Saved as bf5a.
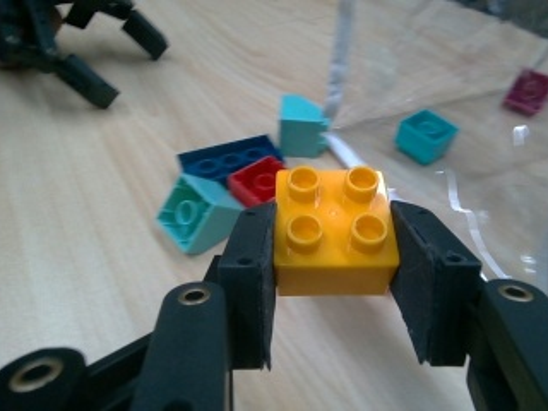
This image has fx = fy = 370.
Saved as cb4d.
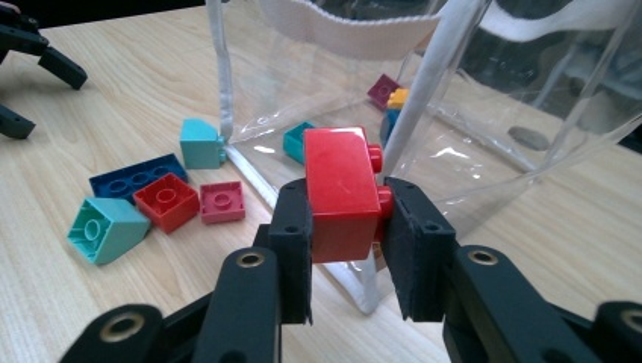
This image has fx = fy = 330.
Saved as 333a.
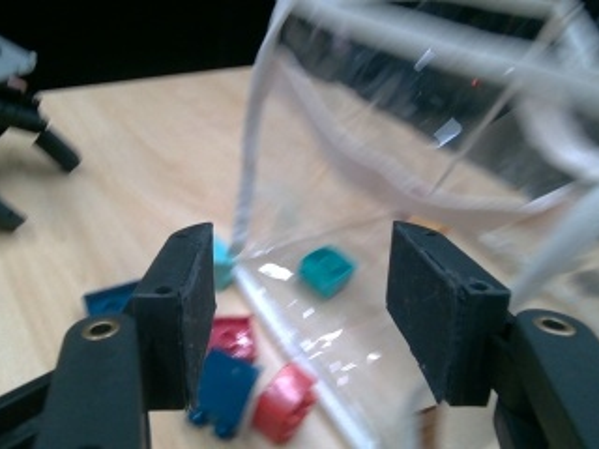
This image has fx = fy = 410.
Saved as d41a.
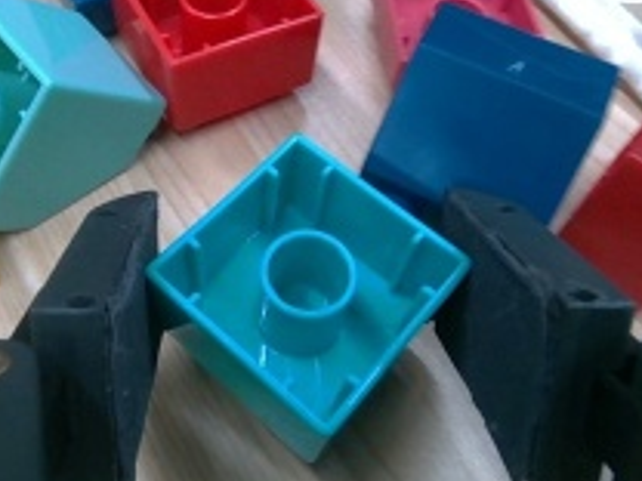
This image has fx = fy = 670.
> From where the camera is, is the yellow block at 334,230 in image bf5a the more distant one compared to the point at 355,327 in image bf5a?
Nope
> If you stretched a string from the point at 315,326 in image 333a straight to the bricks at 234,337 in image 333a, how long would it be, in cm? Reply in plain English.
Roughly 6.2 cm.
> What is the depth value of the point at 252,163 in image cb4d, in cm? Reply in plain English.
It's about 29.7 cm away.
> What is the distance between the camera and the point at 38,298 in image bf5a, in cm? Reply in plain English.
Looks like 19.0 cm.
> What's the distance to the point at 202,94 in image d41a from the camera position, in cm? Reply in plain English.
12.4 cm from the camera.
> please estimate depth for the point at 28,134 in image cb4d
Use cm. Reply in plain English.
I'd estimate 28.4 cm.
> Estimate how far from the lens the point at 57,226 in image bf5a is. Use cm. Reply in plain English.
Close to 22.2 cm.
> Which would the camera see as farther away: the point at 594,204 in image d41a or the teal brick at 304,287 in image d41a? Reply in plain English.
My answer is the point at 594,204 in image d41a.
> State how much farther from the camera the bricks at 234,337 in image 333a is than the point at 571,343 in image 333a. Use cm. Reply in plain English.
19.8 cm more distance.
